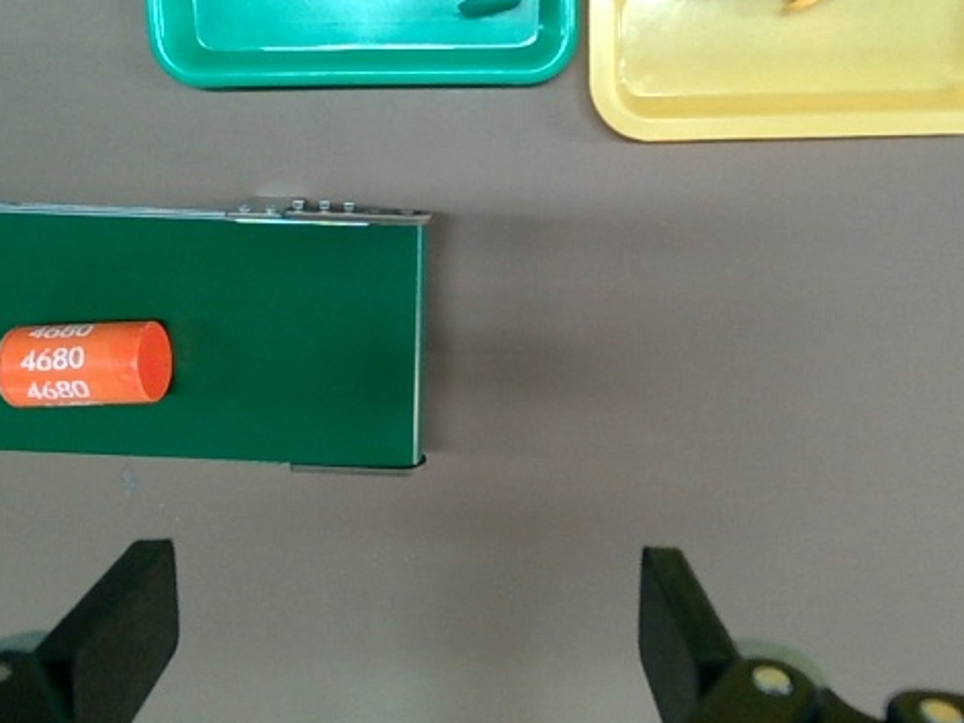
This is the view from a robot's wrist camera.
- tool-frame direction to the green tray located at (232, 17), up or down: up
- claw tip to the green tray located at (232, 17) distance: 41.1 cm
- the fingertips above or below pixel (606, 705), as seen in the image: above
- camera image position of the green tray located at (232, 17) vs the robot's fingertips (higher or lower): higher
